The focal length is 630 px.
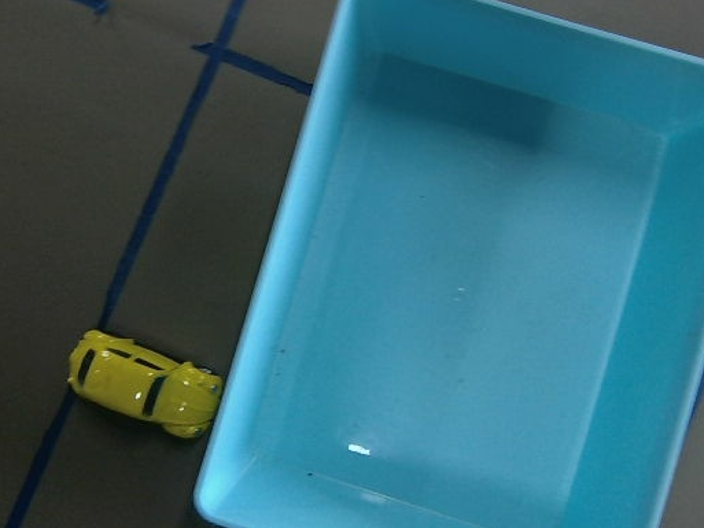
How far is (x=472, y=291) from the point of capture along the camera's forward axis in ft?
1.473

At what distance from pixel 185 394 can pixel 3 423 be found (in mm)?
146

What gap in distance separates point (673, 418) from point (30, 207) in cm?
44.5

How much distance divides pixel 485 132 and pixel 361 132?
0.288ft

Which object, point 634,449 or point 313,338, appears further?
point 313,338

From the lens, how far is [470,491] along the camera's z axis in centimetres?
44.7

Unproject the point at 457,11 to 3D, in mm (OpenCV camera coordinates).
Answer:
(62, -149, 373)

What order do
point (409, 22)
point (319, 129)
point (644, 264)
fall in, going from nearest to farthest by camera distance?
point (319, 129), point (409, 22), point (644, 264)

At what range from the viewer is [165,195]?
458 mm

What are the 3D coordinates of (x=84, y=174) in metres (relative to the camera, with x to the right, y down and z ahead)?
(-0.194, -0.065, 0.460)

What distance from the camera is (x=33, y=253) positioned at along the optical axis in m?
0.460

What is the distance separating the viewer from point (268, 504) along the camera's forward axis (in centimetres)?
38.7

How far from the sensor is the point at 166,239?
458mm

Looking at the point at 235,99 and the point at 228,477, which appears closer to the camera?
the point at 228,477

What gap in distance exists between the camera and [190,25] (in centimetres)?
46.1

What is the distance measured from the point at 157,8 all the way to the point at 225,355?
25.8cm

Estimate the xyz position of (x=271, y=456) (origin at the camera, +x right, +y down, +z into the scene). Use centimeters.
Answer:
(-5.7, 13.6, 44.9)

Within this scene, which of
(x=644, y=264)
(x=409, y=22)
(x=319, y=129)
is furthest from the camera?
(x=644, y=264)

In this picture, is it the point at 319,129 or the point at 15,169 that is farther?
the point at 15,169

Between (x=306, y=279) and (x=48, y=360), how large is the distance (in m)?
0.196

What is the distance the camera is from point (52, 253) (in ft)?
1.508

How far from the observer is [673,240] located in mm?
407

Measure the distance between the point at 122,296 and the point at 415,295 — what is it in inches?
8.27
